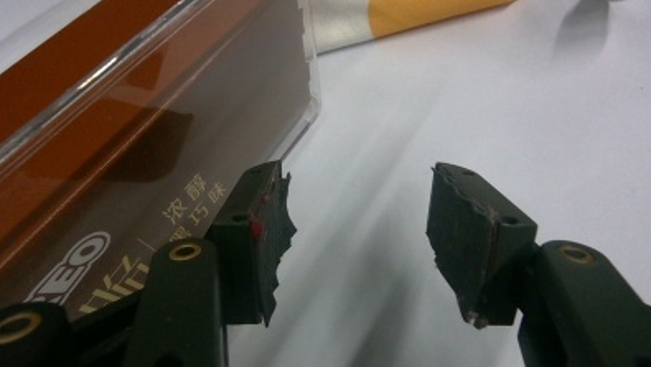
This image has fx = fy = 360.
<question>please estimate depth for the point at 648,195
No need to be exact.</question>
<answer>The depth is 13cm.</answer>
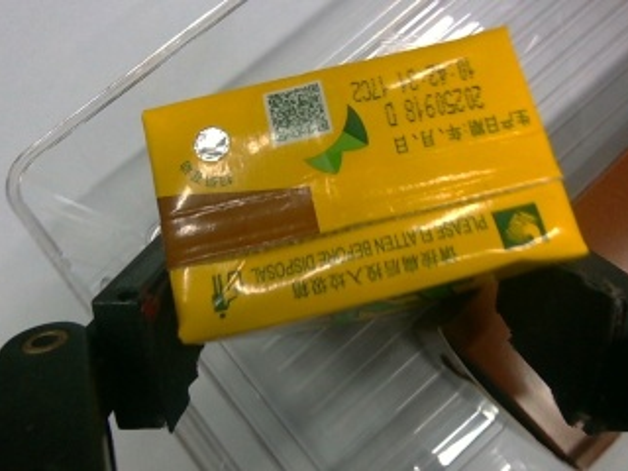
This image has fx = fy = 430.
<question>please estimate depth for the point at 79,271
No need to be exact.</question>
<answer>The depth is 19cm.</answer>
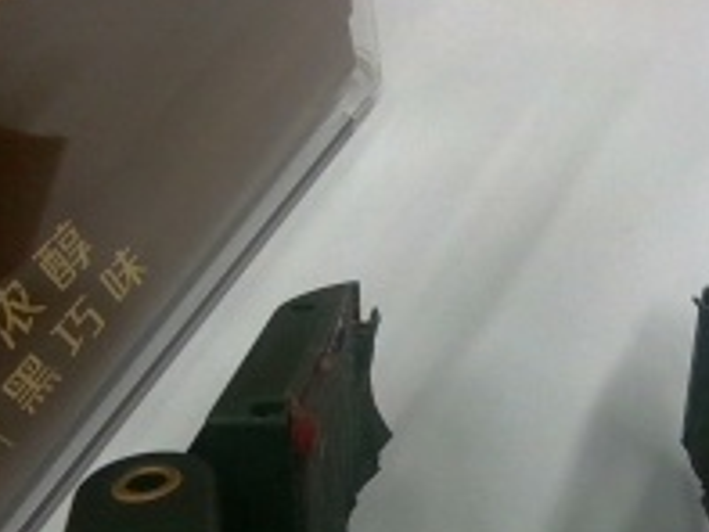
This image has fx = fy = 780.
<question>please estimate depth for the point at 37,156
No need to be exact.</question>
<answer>The depth is 9cm.</answer>
